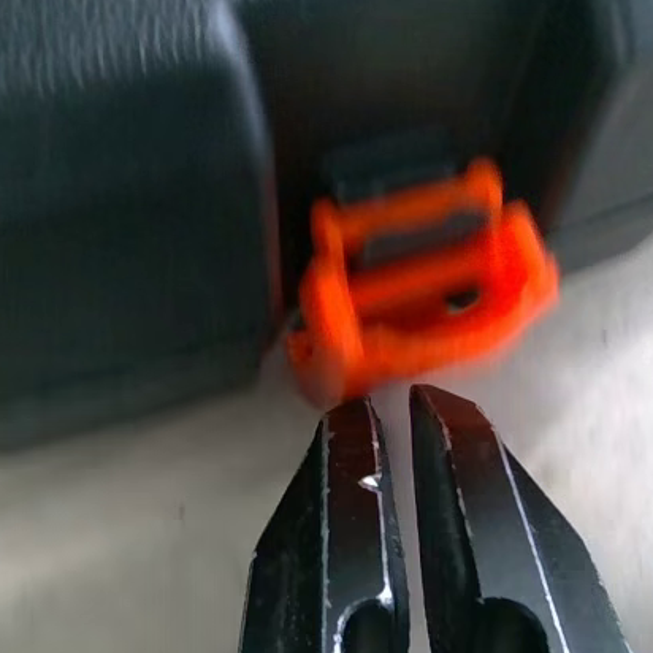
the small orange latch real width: 32 millimetres
